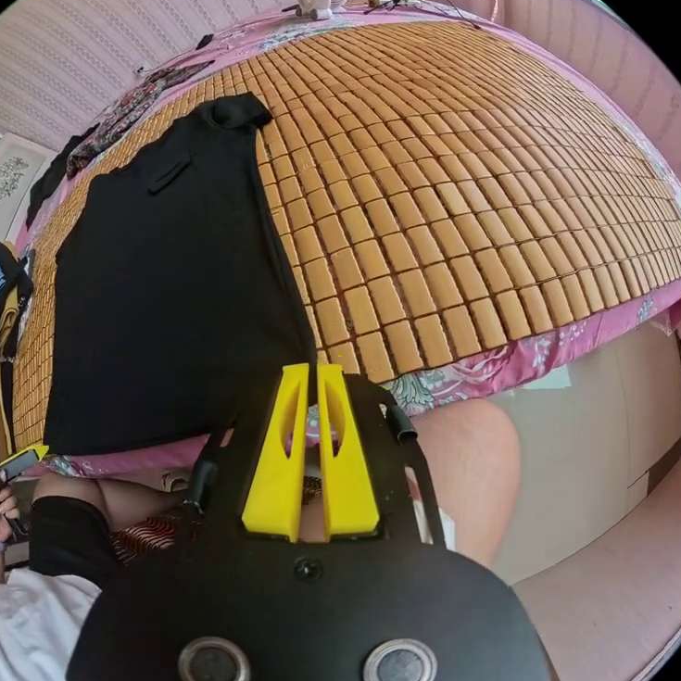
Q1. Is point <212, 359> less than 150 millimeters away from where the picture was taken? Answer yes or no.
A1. No

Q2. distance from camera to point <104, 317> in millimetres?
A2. 217

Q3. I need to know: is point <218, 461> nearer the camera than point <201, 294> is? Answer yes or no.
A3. Yes

